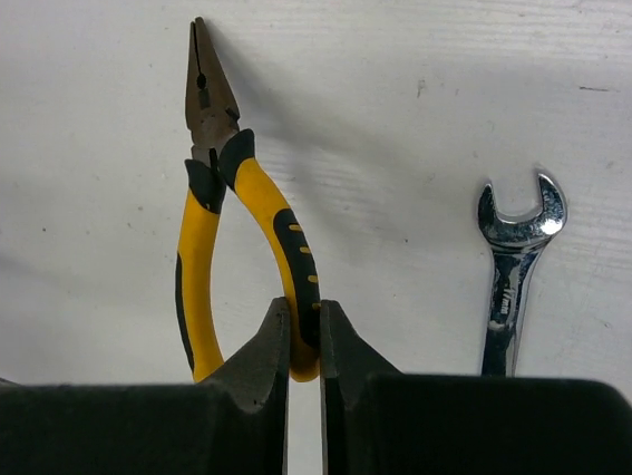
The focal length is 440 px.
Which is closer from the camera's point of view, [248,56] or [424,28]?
[424,28]

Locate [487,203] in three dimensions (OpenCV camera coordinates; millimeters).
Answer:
(72, -14, 185)

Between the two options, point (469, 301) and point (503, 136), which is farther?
point (469, 301)

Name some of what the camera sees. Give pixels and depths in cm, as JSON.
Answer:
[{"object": "pliers", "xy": [198, 251], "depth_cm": 16.7}, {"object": "wrench", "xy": [511, 273], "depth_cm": 19.1}]

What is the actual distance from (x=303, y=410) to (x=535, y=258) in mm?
160

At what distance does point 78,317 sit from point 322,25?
10.13 inches

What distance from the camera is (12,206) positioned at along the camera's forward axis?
0.29 meters

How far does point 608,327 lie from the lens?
187 mm

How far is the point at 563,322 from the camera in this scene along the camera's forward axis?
19.3 cm

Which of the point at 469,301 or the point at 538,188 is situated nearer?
the point at 538,188

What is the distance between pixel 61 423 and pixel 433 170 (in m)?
0.18

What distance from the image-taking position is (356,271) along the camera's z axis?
0.22 metres

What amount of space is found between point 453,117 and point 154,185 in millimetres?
162

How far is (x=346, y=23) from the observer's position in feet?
0.60

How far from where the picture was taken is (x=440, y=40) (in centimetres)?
17.3

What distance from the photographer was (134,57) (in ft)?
0.73

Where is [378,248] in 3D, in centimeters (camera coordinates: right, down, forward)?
(3.0, 0.5, 21.1)

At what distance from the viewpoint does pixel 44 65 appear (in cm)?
24.3
